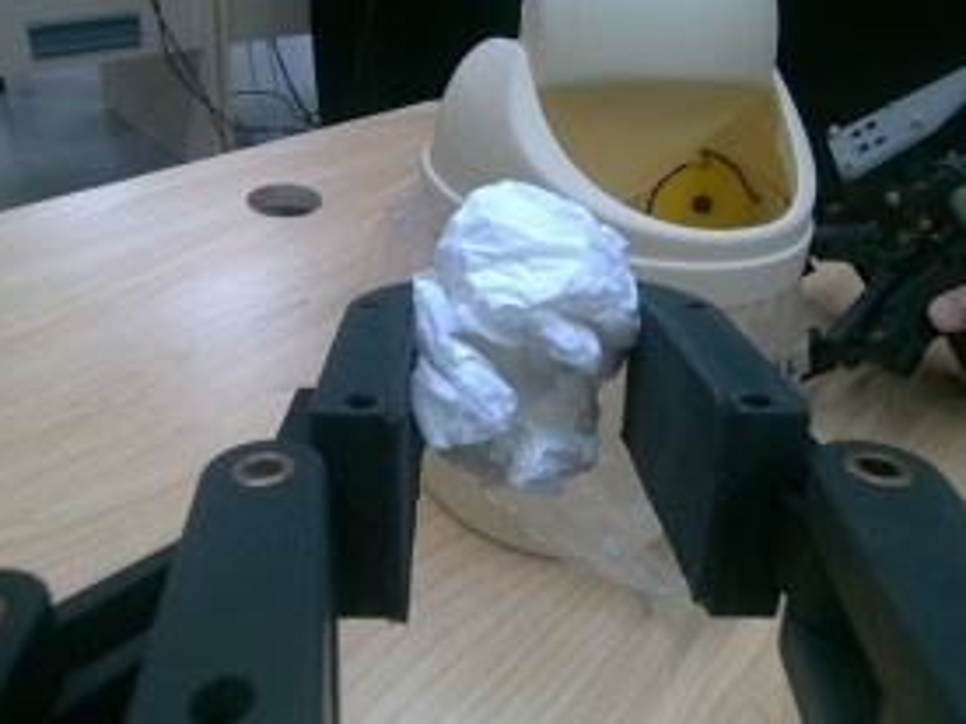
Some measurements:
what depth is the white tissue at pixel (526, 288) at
I'd estimate 0.094 meters.

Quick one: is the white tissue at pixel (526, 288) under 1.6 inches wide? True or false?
True

